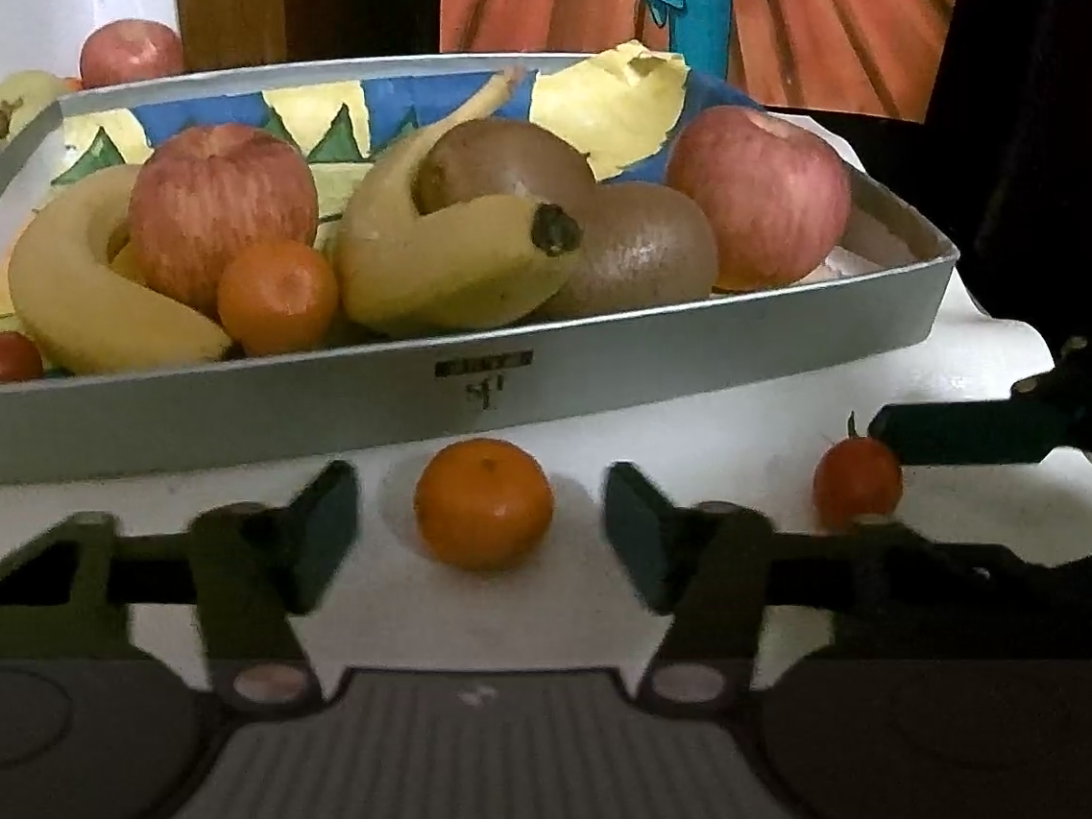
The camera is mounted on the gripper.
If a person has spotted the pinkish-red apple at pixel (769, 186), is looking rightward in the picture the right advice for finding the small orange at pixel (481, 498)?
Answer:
No.
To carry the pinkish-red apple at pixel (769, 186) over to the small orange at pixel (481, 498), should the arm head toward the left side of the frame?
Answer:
Yes.
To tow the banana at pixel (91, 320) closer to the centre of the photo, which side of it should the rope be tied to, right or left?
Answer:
Right.
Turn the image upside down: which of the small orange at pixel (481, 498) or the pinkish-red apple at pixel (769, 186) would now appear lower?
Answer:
The pinkish-red apple.
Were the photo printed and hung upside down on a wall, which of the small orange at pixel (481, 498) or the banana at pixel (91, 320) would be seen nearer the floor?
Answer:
The banana.
